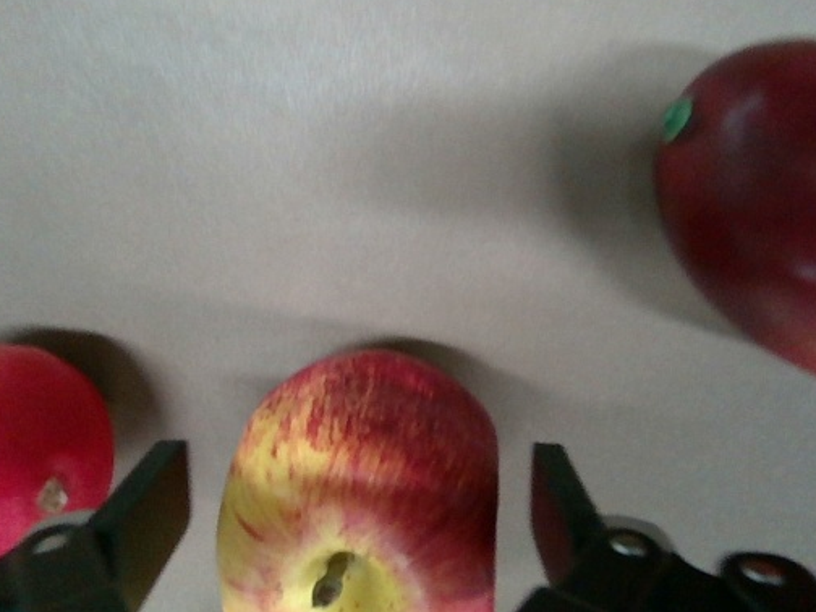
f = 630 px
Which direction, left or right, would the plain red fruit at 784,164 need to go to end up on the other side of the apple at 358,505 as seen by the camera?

left

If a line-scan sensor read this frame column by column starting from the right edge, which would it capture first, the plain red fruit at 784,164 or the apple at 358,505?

the plain red fruit

